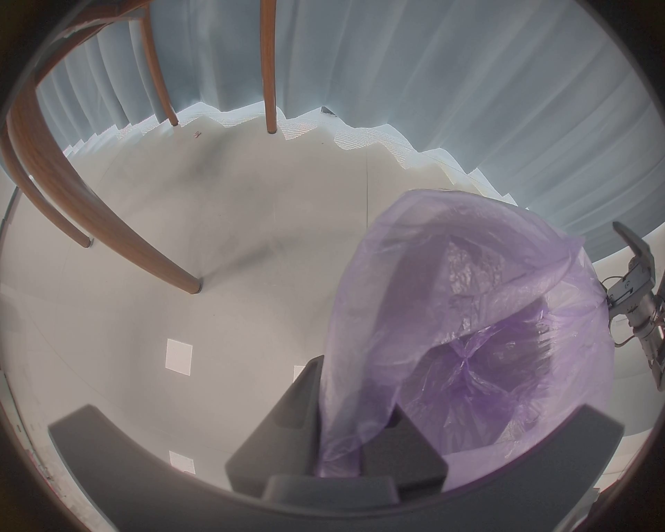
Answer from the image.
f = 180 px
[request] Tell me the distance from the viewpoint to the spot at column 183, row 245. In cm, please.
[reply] 27.4
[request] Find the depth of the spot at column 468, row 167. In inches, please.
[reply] 19.9
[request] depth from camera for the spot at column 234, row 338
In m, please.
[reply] 0.253
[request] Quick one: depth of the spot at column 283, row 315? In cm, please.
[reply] 28.1
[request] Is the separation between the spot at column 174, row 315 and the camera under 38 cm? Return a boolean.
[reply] true
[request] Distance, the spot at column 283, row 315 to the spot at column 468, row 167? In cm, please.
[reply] 76.0
